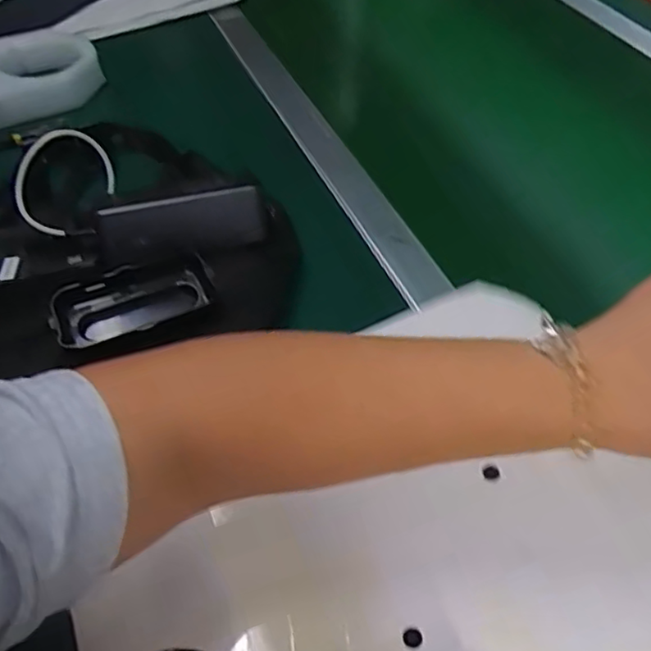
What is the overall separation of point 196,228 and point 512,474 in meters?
0.286

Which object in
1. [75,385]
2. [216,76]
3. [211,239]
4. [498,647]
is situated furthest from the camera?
[216,76]

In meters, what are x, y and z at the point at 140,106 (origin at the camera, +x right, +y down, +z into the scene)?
(-0.263, -0.312, 0.894)

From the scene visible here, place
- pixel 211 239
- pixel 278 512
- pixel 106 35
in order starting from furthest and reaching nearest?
pixel 106 35 > pixel 211 239 > pixel 278 512

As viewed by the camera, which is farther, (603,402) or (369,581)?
(369,581)

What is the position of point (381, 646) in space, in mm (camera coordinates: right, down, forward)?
(29, 168, 330)

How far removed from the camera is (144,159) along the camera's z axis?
2.045ft

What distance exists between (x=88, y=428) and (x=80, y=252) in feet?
0.837

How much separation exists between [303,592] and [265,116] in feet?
2.476

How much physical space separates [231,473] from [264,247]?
262 millimetres

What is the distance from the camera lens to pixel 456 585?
0.342 m

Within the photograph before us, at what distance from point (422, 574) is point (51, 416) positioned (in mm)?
214

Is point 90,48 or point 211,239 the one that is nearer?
point 211,239

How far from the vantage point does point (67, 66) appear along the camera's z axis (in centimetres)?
67.6

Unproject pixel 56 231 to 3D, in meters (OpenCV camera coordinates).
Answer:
(-0.202, -0.071, 0.473)

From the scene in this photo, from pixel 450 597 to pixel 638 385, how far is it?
0.156 metres

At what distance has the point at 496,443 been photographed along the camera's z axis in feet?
0.948

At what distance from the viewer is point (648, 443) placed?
28.4 cm

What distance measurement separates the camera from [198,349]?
29.2 centimetres

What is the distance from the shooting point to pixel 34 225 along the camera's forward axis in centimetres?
47.1

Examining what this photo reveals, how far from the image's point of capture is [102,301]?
17.97 inches

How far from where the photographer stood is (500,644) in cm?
32.4

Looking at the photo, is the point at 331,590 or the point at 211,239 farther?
the point at 211,239
